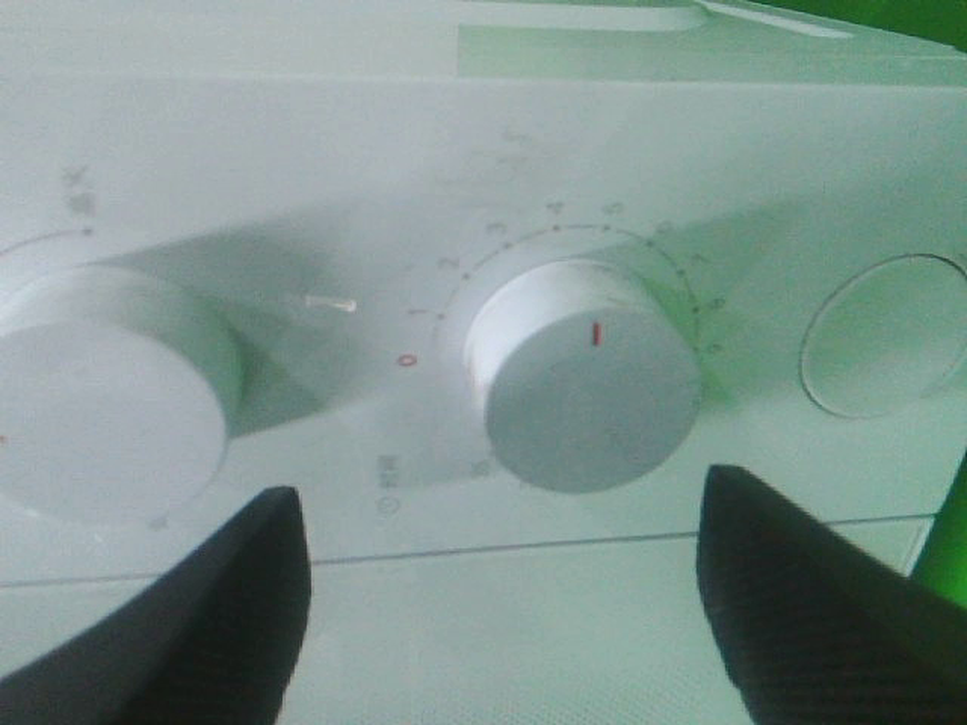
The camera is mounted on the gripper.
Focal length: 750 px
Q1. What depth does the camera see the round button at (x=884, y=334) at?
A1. 139 millimeters

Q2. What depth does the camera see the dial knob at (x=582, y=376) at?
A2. 119 millimeters

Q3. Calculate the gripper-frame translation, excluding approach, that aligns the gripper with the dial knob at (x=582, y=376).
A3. right by 16 millimeters, up by 23 millimeters

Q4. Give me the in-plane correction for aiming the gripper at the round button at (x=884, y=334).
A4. right by 73 millimeters, up by 22 millimeters

